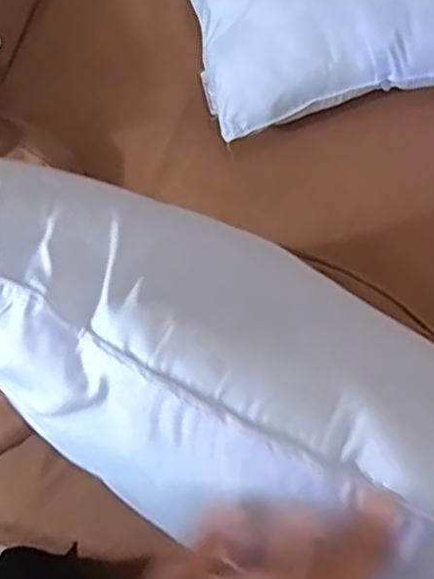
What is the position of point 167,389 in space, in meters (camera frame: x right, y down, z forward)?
(-0.025, 0.050, 0.352)

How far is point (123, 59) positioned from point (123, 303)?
715 mm

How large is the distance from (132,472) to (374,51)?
0.667 metres

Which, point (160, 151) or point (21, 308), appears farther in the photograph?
point (160, 151)

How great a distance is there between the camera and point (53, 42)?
39.92 inches

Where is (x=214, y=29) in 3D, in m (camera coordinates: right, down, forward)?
(-0.005, -0.360, 0.906)

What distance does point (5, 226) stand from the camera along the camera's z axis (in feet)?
1.309

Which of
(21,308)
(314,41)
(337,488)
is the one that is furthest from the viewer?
(314,41)

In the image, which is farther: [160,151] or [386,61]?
[160,151]

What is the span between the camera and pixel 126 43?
99.3 centimetres

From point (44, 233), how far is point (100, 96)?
644 mm

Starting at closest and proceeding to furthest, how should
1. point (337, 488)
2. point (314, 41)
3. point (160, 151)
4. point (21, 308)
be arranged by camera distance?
1. point (337, 488)
2. point (21, 308)
3. point (314, 41)
4. point (160, 151)

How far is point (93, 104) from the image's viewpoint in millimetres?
984

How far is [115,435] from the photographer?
0.382 meters

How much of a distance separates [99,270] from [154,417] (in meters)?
0.090

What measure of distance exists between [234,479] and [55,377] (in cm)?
11.4

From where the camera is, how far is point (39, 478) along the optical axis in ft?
3.004

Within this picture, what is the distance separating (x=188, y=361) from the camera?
13.90 inches

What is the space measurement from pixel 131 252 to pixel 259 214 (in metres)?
0.531

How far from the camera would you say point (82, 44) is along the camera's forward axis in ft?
3.291

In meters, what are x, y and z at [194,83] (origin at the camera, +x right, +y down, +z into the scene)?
(-0.033, -0.298, 0.955)

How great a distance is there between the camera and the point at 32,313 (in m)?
0.381

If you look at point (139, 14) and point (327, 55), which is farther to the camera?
point (139, 14)
